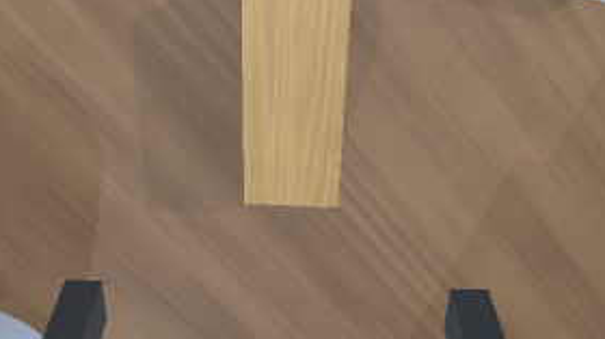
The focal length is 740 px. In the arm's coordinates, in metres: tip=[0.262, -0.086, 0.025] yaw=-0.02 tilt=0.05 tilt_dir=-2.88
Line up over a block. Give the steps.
Block: pixel (294, 76)
Going straight down, the gripper lands at: (292, 99)
Error right in the picture: about 0.001 m
Error up in the picture: about 0.008 m
Picture right, in the arm's axes = (cos(yaw), sin(yaw)) = (cos(-0.02), sin(-0.02)) = (1.000, -0.020)
Picture up, in the arm's axes = (-sin(yaw), cos(yaw)) = (0.020, 1.000)
Move = error right * picture right + error up * picture up = 0.001 * (1.000, -0.020) + 0.008 * (0.020, 1.000) = (0.001, 0.008) m
Goal = tip + move = (0.262, -0.086) + (0.001, 0.008) = (0.263, -0.078) m
Length of the move = sqrt(0.001^2 + 0.008^2) = 0.008 m
Lined up already (within 0.02 m)? 0.008 < 0.02, so yes
